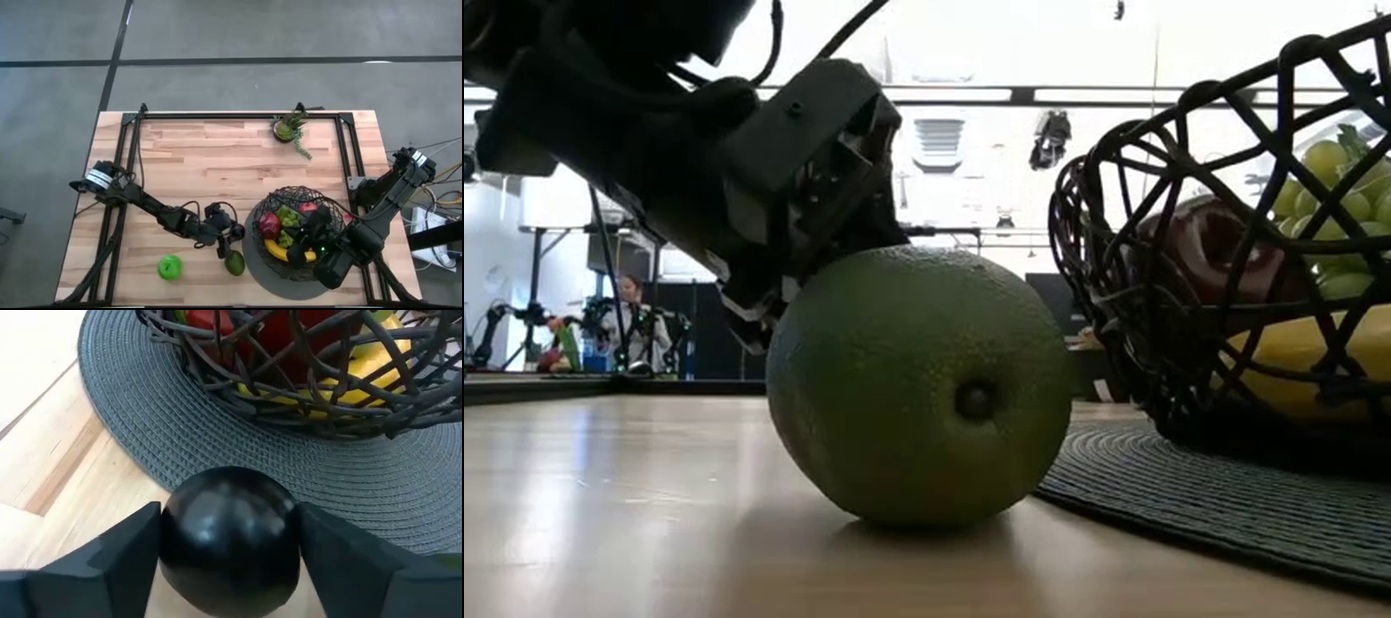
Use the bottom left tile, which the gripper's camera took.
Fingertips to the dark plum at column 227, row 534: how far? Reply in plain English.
The dark plum at column 227, row 534 lies roughly 0.7in from the fingertips.
